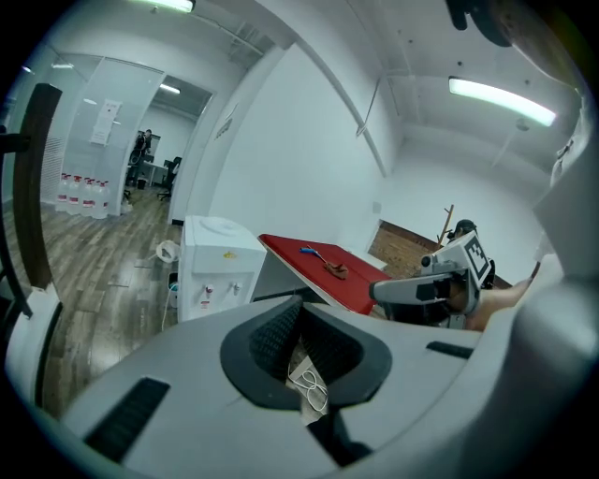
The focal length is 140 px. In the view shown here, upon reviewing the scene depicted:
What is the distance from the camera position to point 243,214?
0.874 meters

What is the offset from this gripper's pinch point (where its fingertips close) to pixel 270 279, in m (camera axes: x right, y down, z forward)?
(-0.285, 0.337, 1.169)

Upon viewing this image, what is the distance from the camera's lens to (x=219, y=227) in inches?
19.07

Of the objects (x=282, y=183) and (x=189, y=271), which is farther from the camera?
(x=282, y=183)

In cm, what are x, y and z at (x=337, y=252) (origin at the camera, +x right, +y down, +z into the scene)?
(38.9, 15.3, 145.9)

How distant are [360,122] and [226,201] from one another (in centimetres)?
151.4

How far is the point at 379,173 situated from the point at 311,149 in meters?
1.554

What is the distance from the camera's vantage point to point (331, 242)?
176.1 centimetres

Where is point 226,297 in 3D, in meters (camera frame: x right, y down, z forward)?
(-0.317, 0.257, 0.535)

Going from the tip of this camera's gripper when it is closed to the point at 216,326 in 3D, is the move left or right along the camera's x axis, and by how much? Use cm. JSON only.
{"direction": "left", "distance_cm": 5.1}

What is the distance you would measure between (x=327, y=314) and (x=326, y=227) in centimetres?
150.3

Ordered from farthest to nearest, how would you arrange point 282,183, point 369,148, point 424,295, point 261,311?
point 369,148
point 282,183
point 424,295
point 261,311

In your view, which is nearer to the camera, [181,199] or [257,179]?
[257,179]

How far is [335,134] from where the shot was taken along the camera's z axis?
108.4 centimetres

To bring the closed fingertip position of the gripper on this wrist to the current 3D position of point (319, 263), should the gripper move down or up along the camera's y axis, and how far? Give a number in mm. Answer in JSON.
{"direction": "down", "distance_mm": 116}

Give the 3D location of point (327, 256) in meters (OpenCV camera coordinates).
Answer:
(0.216, 0.156, 1.129)

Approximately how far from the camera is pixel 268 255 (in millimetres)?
1101

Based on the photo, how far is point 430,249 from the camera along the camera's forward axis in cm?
184.4

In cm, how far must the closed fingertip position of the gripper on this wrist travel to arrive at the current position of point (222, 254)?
40.7

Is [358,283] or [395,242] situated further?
[395,242]

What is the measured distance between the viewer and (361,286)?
2.596 feet

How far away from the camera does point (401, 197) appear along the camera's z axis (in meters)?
2.109

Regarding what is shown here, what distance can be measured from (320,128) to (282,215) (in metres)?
0.777

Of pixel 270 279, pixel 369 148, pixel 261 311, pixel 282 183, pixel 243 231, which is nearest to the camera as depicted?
pixel 261 311

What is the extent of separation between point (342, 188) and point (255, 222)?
101.8 cm

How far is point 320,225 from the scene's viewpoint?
4.828 ft

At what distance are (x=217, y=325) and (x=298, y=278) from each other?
1586mm
